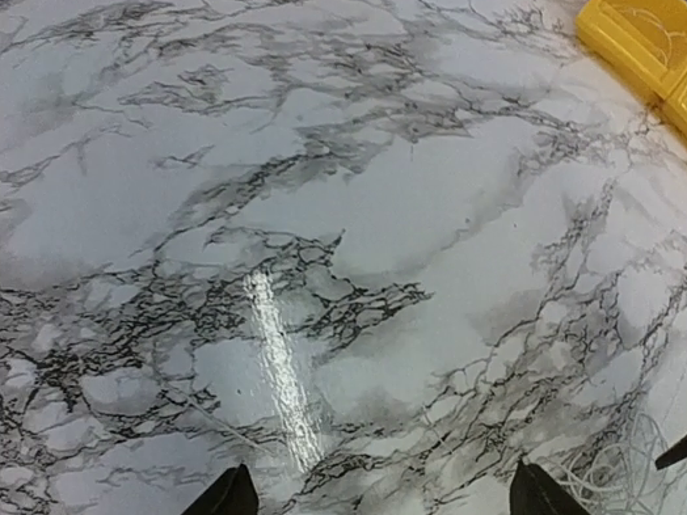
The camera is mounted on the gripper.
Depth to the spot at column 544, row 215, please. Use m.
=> Around 0.271 meters
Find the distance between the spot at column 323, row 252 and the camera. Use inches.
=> Around 9.1 inches
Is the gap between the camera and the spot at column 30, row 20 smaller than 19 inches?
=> Yes
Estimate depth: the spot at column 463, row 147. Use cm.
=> Around 27.8 centimeters
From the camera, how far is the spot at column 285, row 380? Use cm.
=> Around 20.3 centimeters
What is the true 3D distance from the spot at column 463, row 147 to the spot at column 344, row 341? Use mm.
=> Around 152 millimeters
